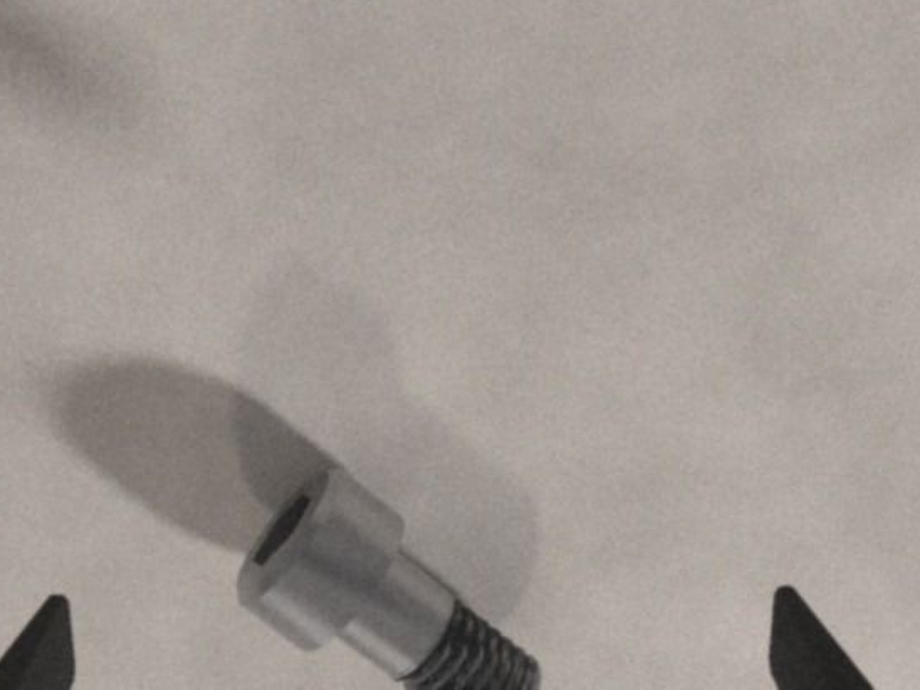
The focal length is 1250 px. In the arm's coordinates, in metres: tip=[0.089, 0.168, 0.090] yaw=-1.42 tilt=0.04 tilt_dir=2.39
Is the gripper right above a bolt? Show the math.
Bolt: at (370, 595)
Where the gripper would land: (433, 415)
Offset right in the image ≈ -0.010 m
Offset up in the image ≈ -0.022 m
Image right, in the arm's axes = (cos(yaw), sin(yaw)) = (cos(-1.42), sin(-1.42)) = (0.150, -0.989)
Image up, in the arm's axes = (-sin(yaw), cos(yaw)) = (0.989, 0.150)
Move = offset right × image right + offset up × image up = -0.010 × (0.150, -0.989) + (-0.022) × (0.989, 0.150) = (-0.023, 0.007) m
New position = tip + move = (0.089, 0.168) + (-0.023, 0.007) = (0.066, 0.175) m
Distance to move = √((-0.023)² + 0.007²) = 0.024 m
Lined up (within 0.02 m)? 0.024 ≥ 0.02, so no
